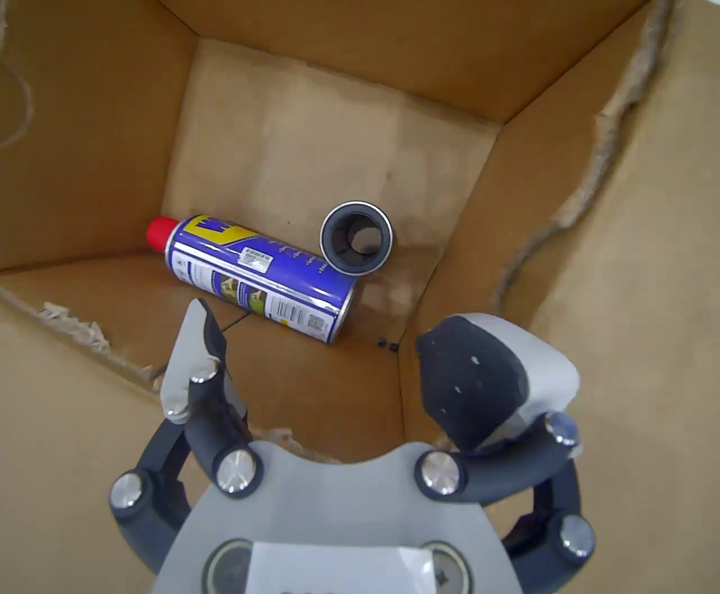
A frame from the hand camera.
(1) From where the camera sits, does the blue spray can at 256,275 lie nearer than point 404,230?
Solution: Yes.
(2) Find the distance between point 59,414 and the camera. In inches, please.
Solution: 5 in.
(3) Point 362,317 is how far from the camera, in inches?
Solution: 10 in.
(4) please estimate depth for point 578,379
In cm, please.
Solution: 7 cm.
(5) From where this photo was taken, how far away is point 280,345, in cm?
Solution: 21 cm.
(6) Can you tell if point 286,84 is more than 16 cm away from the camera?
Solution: Yes.
